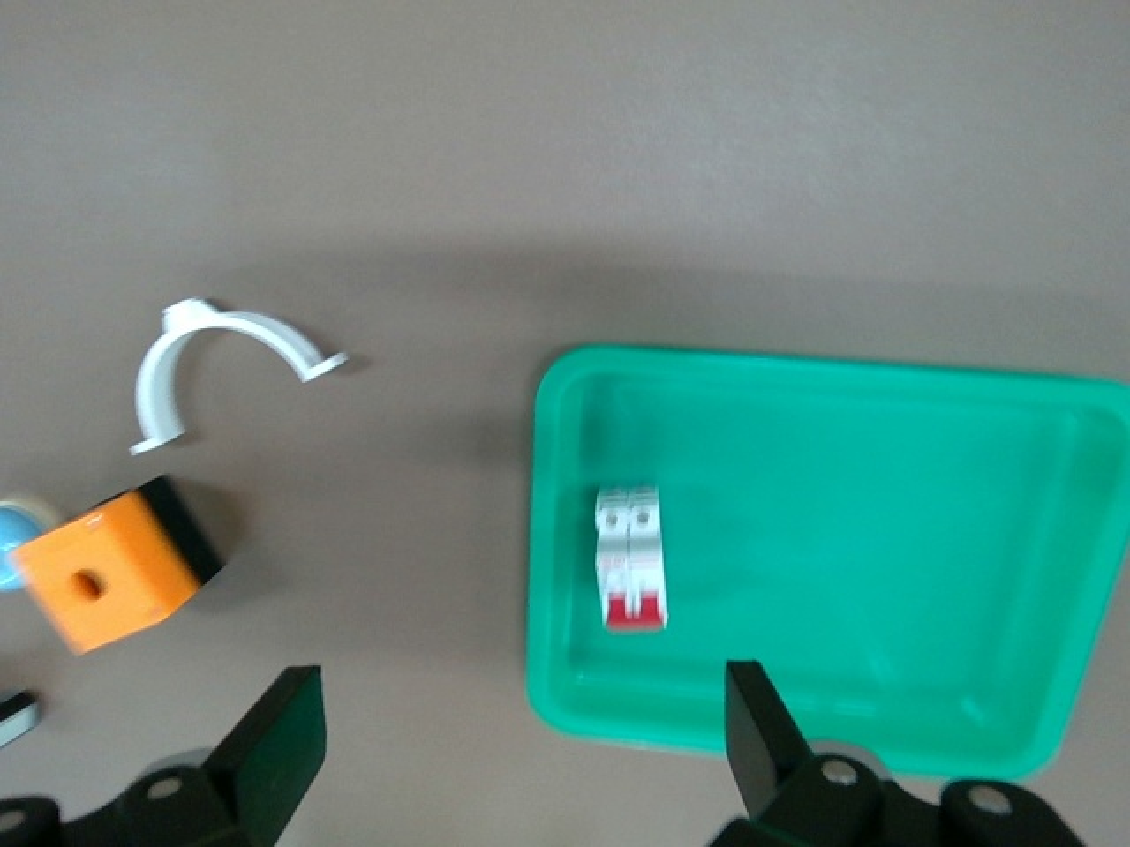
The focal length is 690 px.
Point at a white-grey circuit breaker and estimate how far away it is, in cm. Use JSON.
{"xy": [632, 558], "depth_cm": 37.0}
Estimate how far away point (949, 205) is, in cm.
35.4
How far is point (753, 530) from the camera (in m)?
0.424
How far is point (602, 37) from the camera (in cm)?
34.7
